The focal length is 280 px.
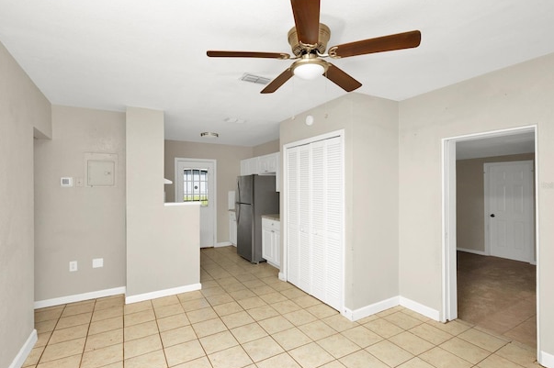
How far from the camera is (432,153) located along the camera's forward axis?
298cm

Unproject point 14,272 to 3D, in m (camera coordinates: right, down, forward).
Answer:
(-2.03, 0.68, 2.20)

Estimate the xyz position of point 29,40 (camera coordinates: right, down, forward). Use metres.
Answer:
(-1.70, -0.99, 1.97)

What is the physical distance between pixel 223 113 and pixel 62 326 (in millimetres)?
2990

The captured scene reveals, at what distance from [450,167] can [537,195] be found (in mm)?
789

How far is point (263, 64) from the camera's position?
2337mm

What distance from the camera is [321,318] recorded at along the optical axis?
302cm

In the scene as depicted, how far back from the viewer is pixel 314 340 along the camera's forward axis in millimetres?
2602

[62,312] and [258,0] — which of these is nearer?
[258,0]

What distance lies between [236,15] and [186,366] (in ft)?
8.40

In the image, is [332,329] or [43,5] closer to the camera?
[43,5]

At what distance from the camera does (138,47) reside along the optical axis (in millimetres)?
2055

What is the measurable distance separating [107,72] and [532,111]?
358 centimetres

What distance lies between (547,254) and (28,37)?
13.5ft

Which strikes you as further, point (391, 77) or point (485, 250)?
point (485, 250)

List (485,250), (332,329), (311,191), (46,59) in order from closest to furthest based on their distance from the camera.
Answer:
(46,59) < (332,329) < (311,191) < (485,250)

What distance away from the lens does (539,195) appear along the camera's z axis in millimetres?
2217

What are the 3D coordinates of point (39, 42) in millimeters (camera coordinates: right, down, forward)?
(-1664, -990, 1995)

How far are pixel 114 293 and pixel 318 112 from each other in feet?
11.8

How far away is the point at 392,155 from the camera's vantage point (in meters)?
3.27

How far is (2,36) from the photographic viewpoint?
1.90m

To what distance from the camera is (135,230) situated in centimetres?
354

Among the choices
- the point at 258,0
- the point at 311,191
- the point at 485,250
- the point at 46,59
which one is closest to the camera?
the point at 258,0
